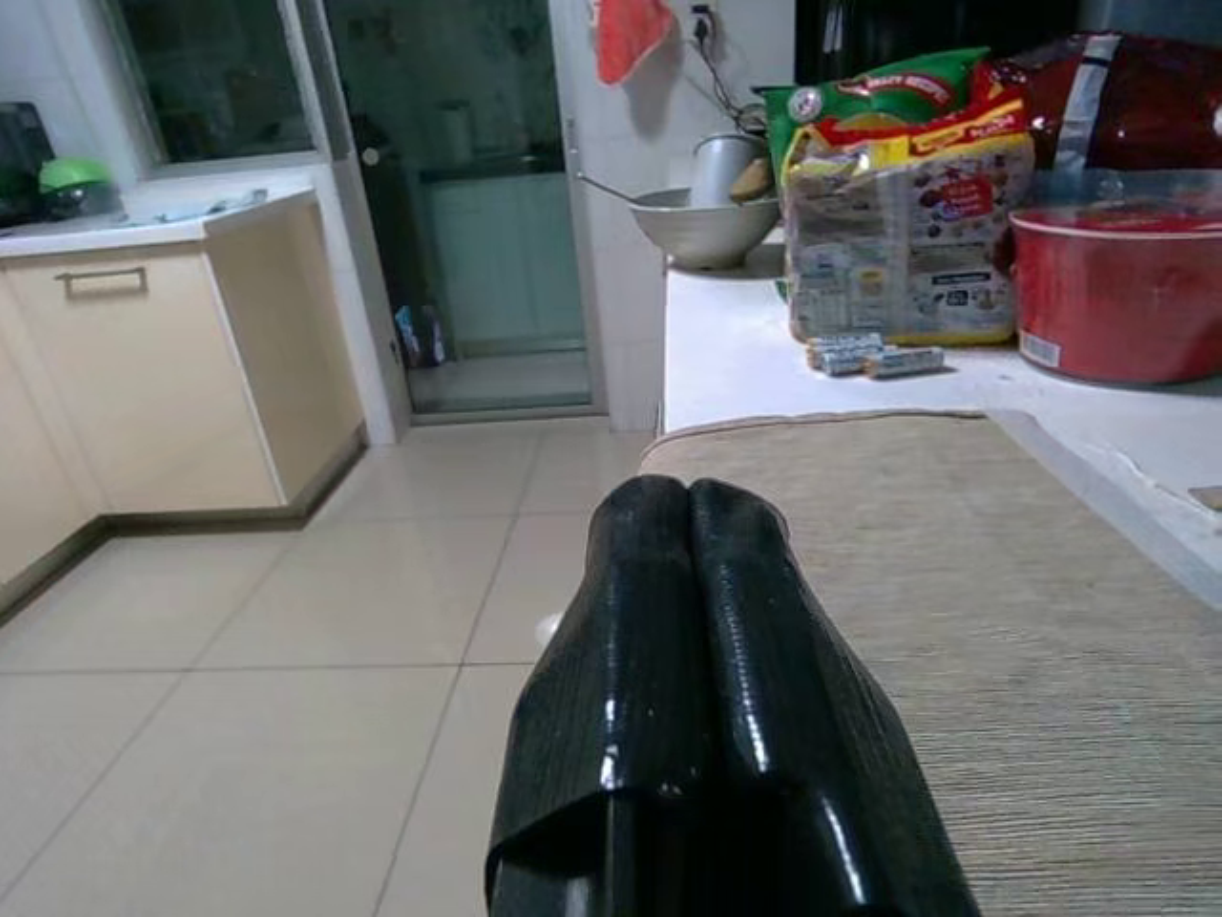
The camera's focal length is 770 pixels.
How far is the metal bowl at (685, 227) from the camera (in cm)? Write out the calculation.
True span ≈ 12.3 cm
Edge pixels: (638, 222), (765, 238)
Span in pixels = √((765 − 638)² + (238 − 222)²) = 128 px
Depth = focal length × true span / span in pixels = 770 × 12.3 / 128 = 74.0 cm
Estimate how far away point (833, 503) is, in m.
0.333
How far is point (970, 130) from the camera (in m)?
0.470
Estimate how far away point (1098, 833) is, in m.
0.182
